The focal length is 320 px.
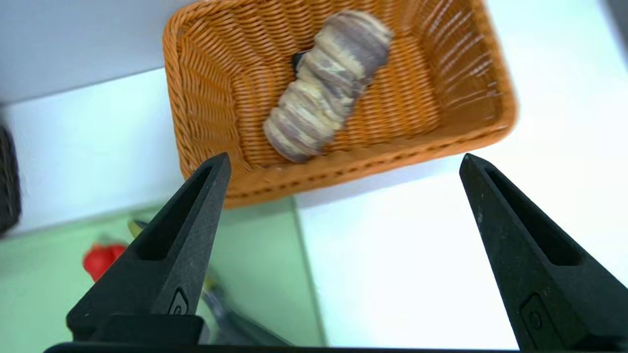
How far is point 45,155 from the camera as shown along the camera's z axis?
386mm

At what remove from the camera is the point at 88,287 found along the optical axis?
0.350 metres

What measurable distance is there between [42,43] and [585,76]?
585mm

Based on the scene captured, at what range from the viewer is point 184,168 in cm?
27.8

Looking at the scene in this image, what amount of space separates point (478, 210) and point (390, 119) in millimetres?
262

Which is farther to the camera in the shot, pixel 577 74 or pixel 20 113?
pixel 20 113

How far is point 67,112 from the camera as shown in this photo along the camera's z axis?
15.50 inches

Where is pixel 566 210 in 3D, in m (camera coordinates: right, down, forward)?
(0.271, 0.034, 0.342)

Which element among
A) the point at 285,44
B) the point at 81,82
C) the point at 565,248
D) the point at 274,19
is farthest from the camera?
the point at 81,82

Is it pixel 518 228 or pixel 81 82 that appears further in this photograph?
pixel 81 82

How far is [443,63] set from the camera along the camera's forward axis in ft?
1.096

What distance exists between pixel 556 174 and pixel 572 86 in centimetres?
10.9

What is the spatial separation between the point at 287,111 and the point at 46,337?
0.358 metres

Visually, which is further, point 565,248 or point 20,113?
point 20,113

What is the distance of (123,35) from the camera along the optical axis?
1.055 feet

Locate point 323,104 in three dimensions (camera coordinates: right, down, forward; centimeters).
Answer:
(0.6, -6.7, 28.7)

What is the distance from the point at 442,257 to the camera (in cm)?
34.0

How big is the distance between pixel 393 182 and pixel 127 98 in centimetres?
33.9

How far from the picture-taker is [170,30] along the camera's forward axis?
297 millimetres

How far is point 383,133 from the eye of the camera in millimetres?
356

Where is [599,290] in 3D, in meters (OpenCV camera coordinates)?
(0.060, 0.024, 0.067)

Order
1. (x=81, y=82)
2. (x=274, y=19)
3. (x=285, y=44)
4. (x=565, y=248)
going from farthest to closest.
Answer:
(x=81, y=82) > (x=285, y=44) > (x=274, y=19) > (x=565, y=248)

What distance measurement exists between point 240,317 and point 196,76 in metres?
0.248
